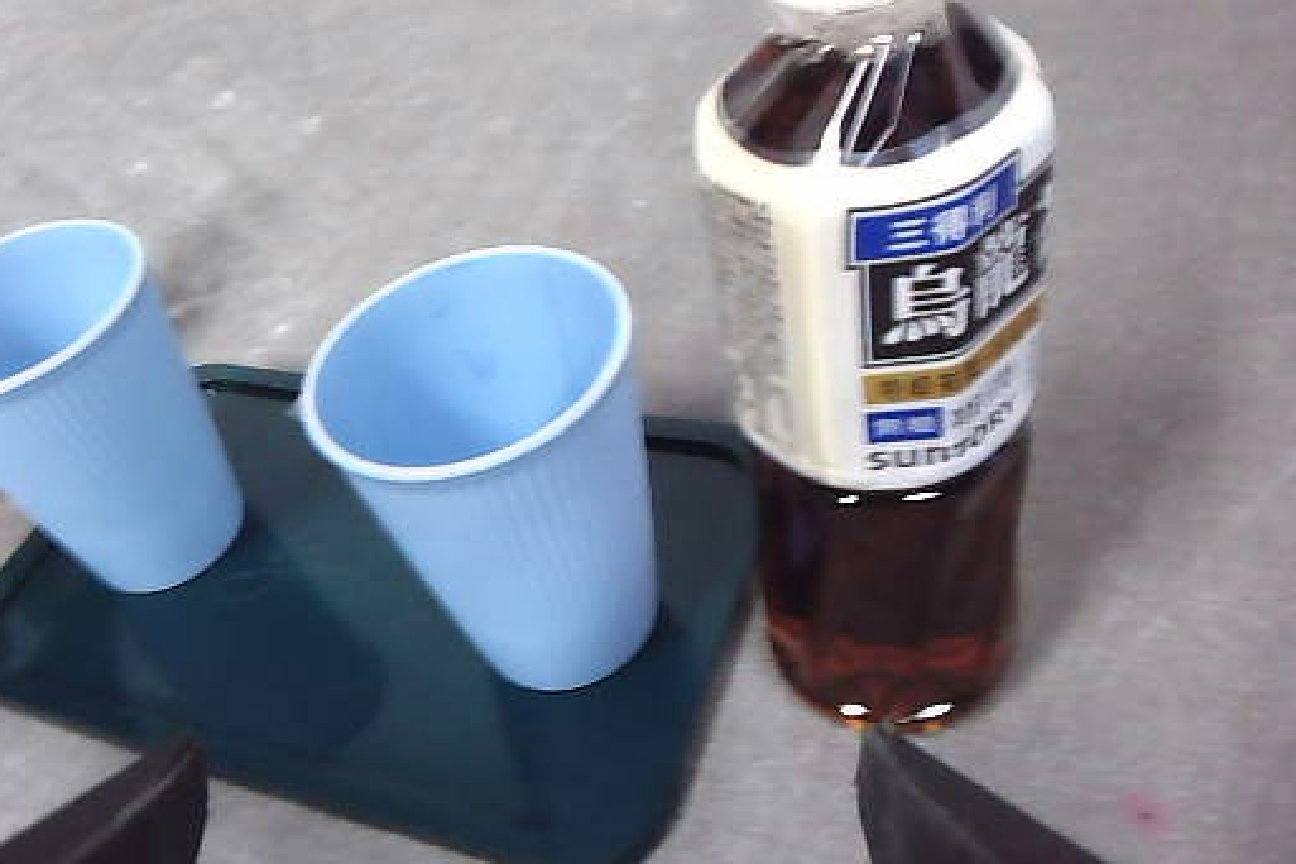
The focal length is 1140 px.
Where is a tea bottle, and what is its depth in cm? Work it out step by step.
Position in the image: (877, 324)
Opposite edges: (723, 313), (1039, 313)
Size in pixels = 1039 - 723 = 316 px
Physical size ≈ 5.8 cm
Depth = focal length · physical size / size in pixels = 1140 · 5.8 / 316 = 20.9 cm
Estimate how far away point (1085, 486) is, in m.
0.336
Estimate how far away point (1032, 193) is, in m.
0.194
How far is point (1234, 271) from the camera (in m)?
0.378
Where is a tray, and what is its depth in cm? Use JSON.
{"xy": [334, 678], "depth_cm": 35.2}
